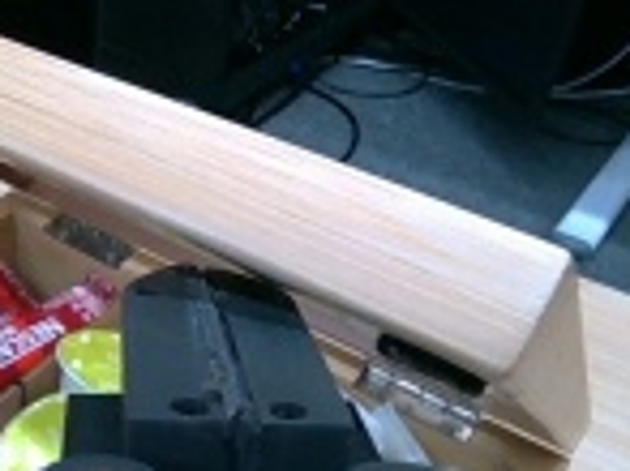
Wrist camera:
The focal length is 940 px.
Query: From where this photo was taken, how far away is the surface at column 465, row 104, in m?
Result: 2.00
Query: how far the surface at column 319, row 408 from the surface at column 465, row 104
(Unit: m)
Result: 1.96
Query: Need the farther of the surface at column 152, row 62 and the surface at column 426, row 57 from the camera.
Result: surface at column 426, row 57
Query: What is the distance between the camera and the surface at column 319, row 408, in m?
Result: 0.08
Query: Work out how far the surface at column 426, row 57 is from the surface at column 597, row 194. (Unit: m)
Result: 0.57
